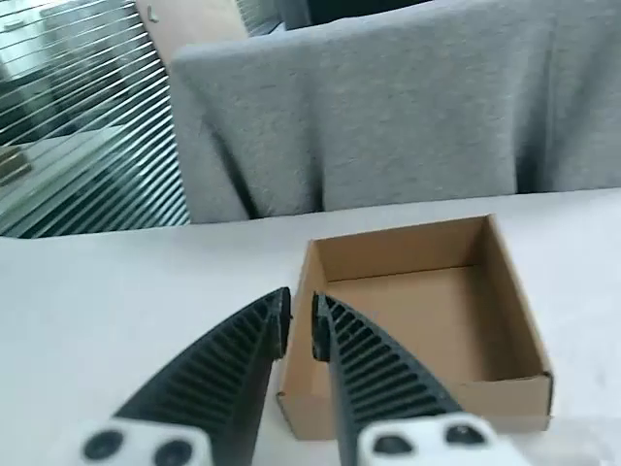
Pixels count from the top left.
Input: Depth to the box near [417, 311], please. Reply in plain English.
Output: In this image, the depth of the box near [417, 311] is roughly 0.350 meters.
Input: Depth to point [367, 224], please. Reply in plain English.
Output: In this image, the depth of point [367, 224] is roughly 0.457 meters.
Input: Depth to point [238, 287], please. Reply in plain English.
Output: In this image, the depth of point [238, 287] is roughly 0.426 meters.
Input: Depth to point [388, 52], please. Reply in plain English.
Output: In this image, the depth of point [388, 52] is roughly 0.387 meters.
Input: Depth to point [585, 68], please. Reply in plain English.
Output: In this image, the depth of point [585, 68] is roughly 0.376 meters.
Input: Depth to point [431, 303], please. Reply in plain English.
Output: In this image, the depth of point [431, 303] is roughly 0.353 meters.
